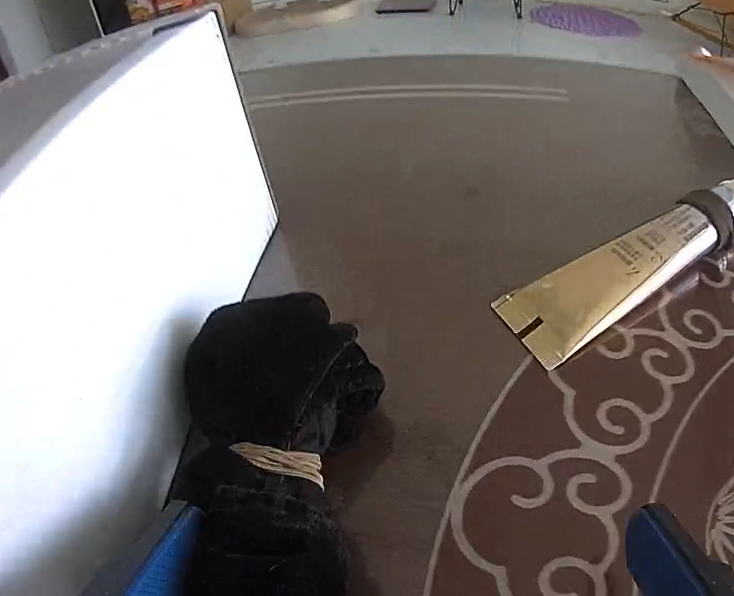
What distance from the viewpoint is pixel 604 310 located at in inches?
6.24

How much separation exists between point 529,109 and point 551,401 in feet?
0.642

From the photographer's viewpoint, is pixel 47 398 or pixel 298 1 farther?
pixel 298 1

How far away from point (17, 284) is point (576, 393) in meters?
0.155

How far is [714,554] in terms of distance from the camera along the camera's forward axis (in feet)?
0.338

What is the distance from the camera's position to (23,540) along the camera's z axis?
0.085m

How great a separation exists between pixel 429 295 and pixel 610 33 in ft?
7.138

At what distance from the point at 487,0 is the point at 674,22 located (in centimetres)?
92.6

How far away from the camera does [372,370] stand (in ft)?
0.472

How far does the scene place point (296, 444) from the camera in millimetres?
122

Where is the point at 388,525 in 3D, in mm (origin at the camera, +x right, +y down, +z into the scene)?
(5, 61, 128)

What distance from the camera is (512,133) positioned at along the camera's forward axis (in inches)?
10.11

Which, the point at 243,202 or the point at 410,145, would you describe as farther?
the point at 410,145

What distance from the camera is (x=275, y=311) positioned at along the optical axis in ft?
0.475

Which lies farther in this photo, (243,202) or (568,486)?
(243,202)

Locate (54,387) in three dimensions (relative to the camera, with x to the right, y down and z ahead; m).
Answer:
(-0.073, 0.018, 0.101)

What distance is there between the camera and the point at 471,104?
0.287m

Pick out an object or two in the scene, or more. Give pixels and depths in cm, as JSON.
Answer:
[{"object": "white board", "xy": [37, 320], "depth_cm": 9.7}, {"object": "dark round table", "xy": [427, 220], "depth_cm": 21.4}, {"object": "gold tube", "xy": [626, 274], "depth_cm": 16.2}]
